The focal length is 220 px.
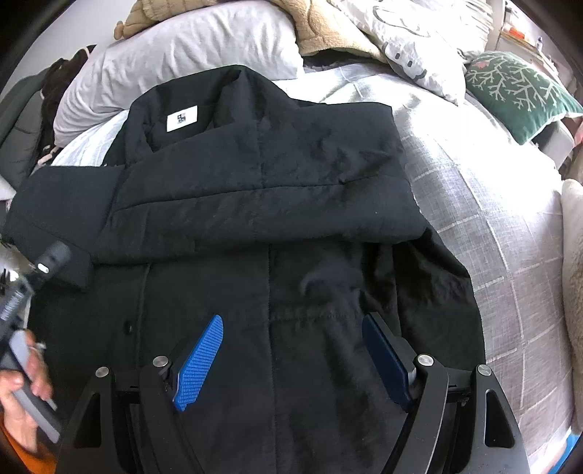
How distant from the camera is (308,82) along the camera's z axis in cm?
33.1

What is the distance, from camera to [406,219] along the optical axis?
16.1cm

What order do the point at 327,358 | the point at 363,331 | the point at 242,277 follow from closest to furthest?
the point at 363,331 < the point at 327,358 < the point at 242,277

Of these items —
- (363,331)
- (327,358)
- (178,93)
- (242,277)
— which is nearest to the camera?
(363,331)

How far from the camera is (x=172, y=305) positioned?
0.549ft

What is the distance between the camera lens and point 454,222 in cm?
16.8

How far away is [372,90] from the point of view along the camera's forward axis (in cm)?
30.5

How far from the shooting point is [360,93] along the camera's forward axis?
1.014 ft

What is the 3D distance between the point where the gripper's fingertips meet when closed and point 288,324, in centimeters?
3.2

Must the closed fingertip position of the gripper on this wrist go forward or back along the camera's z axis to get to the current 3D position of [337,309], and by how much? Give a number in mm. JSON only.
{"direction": "forward", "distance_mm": 32}

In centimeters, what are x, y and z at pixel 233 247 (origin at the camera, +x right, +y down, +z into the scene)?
(-4.7, -0.6, 17.0)

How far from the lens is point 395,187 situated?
0.558ft

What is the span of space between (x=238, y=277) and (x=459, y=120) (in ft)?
1.43

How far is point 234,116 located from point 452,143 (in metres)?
0.28

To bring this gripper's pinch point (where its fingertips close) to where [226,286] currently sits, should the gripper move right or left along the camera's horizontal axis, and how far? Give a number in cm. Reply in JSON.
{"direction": "left", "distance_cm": 5.5}

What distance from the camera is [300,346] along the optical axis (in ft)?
0.49

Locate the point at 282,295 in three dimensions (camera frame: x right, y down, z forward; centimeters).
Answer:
(-0.9, 3.1, 16.9)

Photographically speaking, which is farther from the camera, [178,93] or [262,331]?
[178,93]

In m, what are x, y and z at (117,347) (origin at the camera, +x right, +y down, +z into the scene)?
(-0.166, 0.087, 0.149)

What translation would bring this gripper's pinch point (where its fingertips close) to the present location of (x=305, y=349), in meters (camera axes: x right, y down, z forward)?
(0.007, 0.030, 0.019)

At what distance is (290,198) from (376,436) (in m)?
0.19

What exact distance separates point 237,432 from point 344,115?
12.47 inches

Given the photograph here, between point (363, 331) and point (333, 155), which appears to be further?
point (333, 155)

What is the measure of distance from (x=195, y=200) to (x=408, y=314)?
0.20 meters

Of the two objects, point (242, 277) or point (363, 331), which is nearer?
point (363, 331)

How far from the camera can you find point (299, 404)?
0.13m
